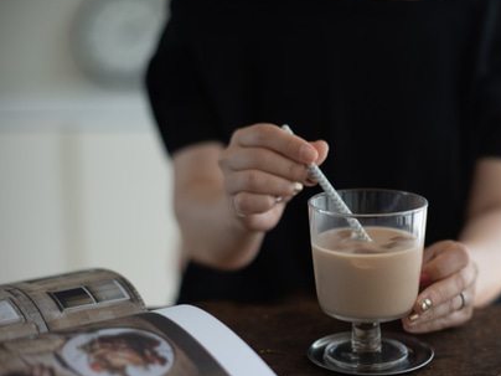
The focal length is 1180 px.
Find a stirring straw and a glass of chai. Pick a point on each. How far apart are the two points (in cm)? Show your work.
Stirring straw: at (334, 195), depth ≈ 82.2 cm
Glass of chai: at (367, 278), depth ≈ 80.0 cm
Gap across the image ≈ 6.1 cm
Depth gap = 82.2 − 80.0 = 2.2 cm
Distance = √(gap across the image² + depth gap²) = √(6.1² + 2.2²) = 6.5 cm
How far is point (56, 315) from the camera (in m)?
0.789
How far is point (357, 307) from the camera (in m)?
0.808
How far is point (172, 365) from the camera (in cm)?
71.5
